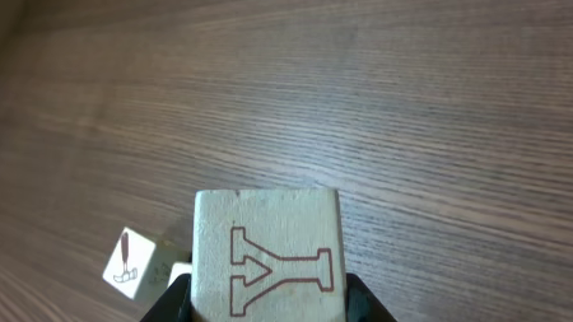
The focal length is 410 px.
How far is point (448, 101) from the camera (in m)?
0.197
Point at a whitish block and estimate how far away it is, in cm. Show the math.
Position in the image: (269, 257)
Edge pixels: (193, 271), (344, 267)
Apparent size = √((344 - 193)² + (271 - 267)²) = 151 px
Physical size ≈ 3.0 cm
Depth = focal length × physical size / apparent size = 410 × 3.0 / 151 = 8.1 cm
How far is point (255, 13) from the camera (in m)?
0.290
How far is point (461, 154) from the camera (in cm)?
18.5
